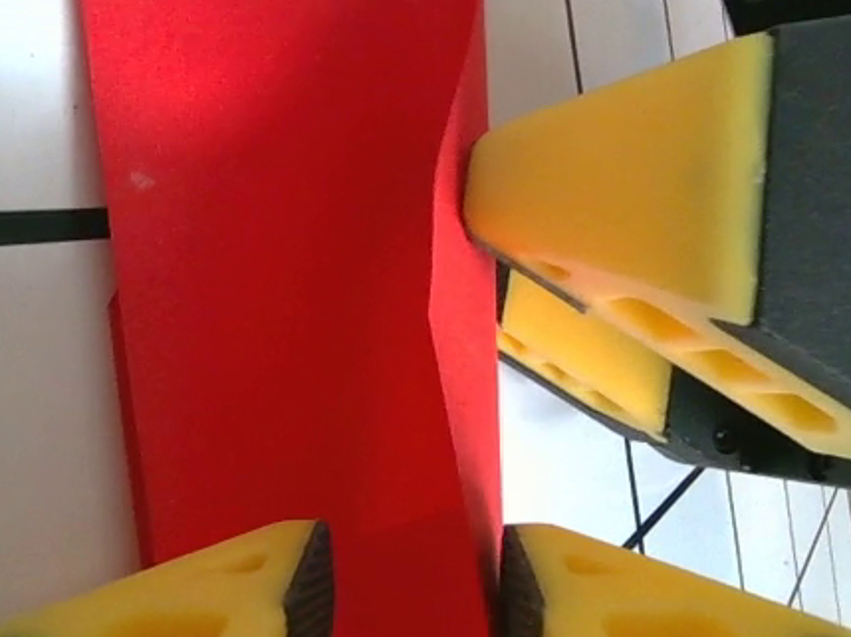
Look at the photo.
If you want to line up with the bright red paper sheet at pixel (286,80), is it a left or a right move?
left
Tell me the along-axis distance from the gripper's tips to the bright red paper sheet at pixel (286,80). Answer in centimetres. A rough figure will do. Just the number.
6
